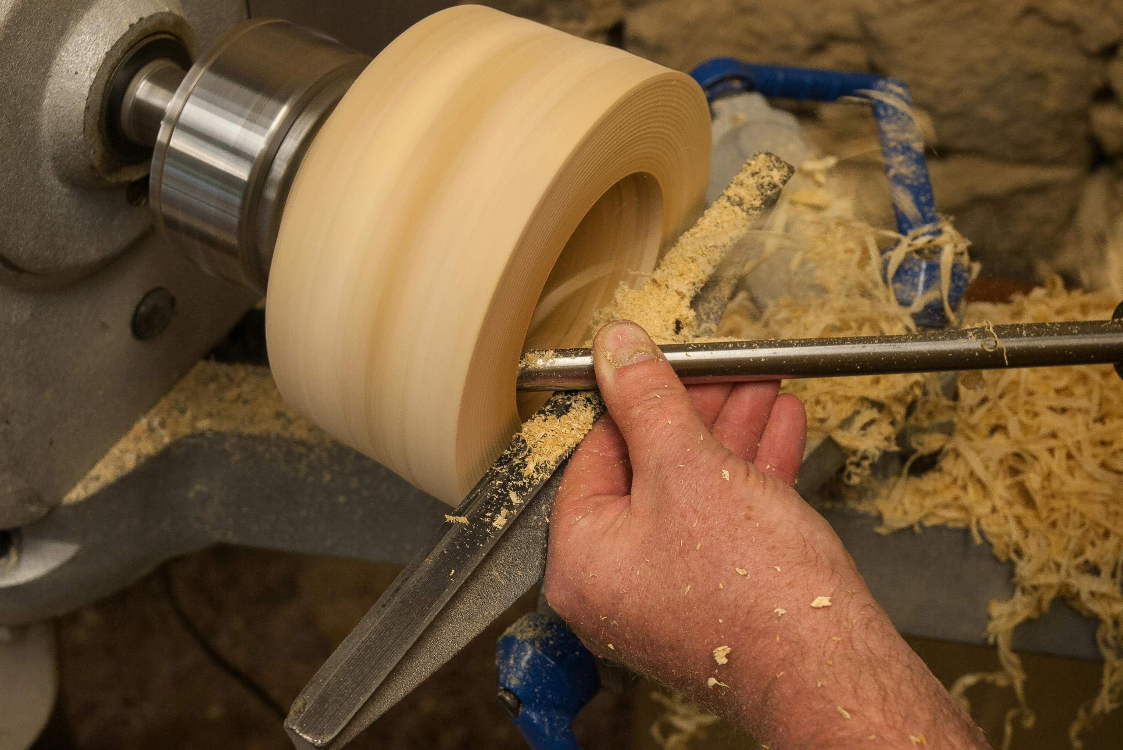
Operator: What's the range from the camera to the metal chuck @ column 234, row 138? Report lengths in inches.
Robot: Roughly 16 inches.
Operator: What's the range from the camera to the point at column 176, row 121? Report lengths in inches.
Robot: Roughly 16 inches.
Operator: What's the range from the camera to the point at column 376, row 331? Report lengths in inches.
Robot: Roughly 14 inches.
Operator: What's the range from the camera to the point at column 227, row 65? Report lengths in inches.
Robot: Roughly 16 inches.
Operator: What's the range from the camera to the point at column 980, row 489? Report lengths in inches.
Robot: Roughly 19 inches.
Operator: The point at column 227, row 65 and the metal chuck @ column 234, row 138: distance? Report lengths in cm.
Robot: Roughly 3 centimeters in a straight line.
